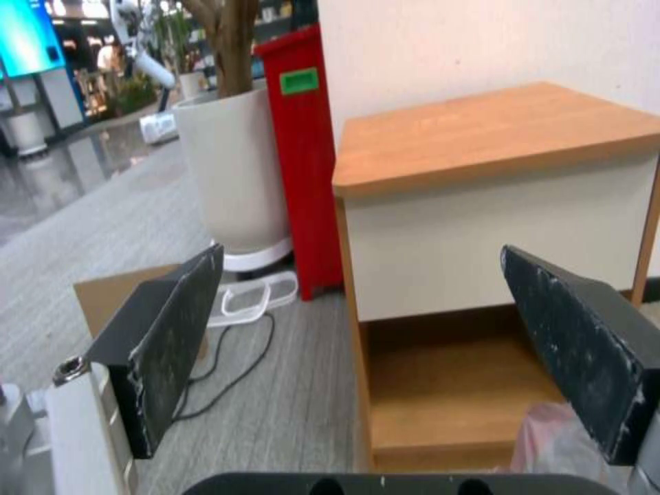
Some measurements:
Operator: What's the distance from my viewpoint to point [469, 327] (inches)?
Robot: 29.8 in
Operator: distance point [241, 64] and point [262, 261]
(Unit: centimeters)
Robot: 48.2 cm
